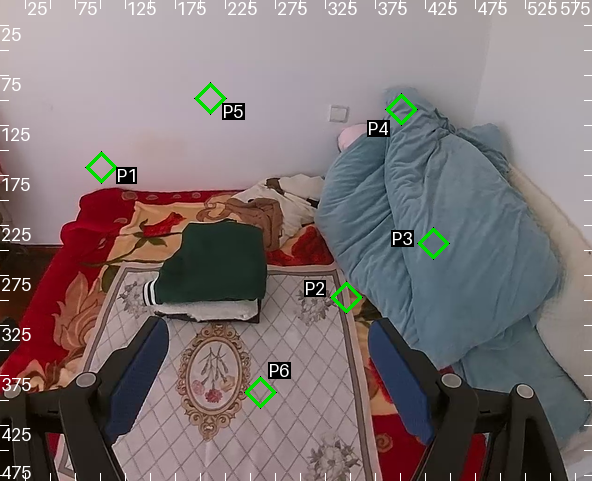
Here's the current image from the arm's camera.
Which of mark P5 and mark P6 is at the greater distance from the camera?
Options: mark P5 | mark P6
mark P5
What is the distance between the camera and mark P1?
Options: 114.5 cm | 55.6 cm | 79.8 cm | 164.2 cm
114.5 cm
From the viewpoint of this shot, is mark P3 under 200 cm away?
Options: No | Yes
Yes
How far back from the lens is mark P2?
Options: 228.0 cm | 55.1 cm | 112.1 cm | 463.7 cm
112.1 cm
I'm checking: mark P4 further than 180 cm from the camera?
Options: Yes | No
No
